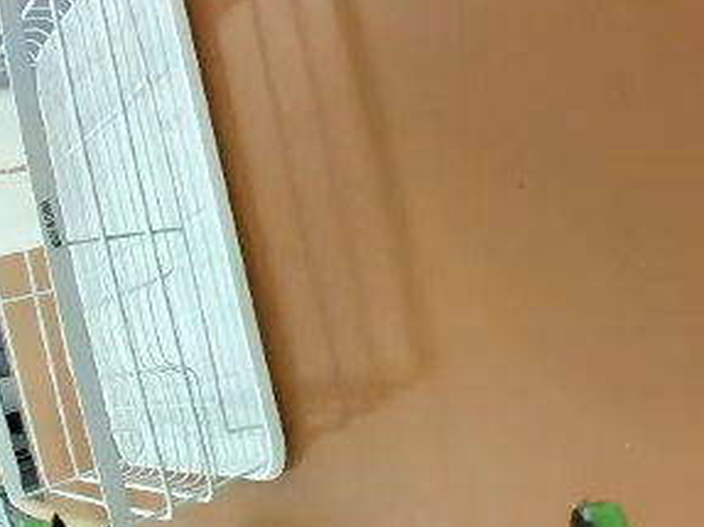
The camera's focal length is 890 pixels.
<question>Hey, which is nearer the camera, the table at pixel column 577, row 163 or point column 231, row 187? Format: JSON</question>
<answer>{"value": "table at pixel column 577, row 163"}</answer>
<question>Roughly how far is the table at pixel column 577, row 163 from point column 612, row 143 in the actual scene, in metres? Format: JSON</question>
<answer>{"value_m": 0.021}</answer>
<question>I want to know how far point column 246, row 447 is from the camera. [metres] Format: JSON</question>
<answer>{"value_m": 0.622}</answer>
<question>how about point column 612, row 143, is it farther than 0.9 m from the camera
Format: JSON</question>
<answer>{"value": false}</answer>
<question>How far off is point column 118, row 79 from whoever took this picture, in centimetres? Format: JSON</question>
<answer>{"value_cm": 66.2}</answer>
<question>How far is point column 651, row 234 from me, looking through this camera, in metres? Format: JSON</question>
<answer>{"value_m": 0.370}</answer>
